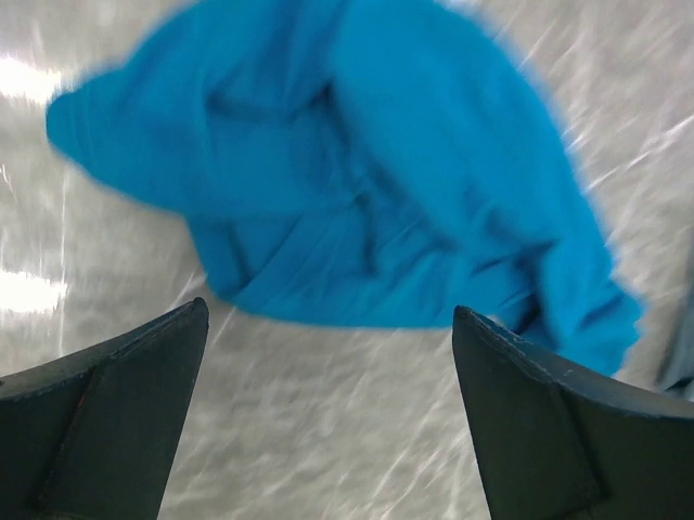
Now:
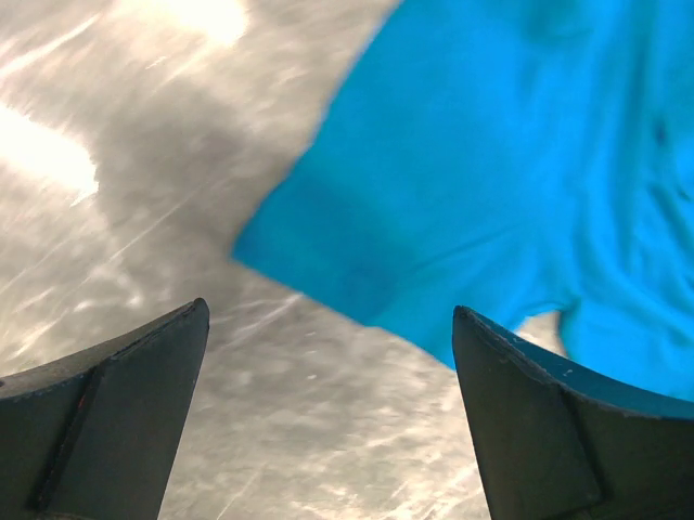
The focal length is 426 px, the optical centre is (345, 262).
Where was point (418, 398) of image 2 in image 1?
[292, 435]
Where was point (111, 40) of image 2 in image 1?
out of view
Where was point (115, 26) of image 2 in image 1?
out of view
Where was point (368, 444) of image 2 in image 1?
[265, 492]
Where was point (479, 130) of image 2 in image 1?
[220, 202]
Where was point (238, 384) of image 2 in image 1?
hidden
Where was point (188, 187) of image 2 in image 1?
out of view
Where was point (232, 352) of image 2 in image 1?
hidden
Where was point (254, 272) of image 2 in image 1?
hidden
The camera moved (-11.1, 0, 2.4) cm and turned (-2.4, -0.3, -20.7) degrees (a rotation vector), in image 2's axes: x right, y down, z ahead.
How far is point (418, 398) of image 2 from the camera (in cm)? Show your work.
Same point in image 1: (292, 435)
Lens distortion: small
With the camera's turn undone = (292, 435) rotated by (2.4, 0.3, 20.7) degrees = (241, 386)
Shift in x = 241 - 418 = -177 px
Pixels from centre = 241 - 345 = -104 px
Depth = (focal length * move right - pixels from centre * move ahead) / shift = (426 * (-11.1) - (-104) * 2.4) / (-177) = (-4728.6 - (-249.6)) / (-177) = -4479 / (-177) = 25.3 cm
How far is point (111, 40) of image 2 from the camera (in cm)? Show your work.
Same point in image 1: out of view, so can't triangulate
Depth ≈ 14.0 cm
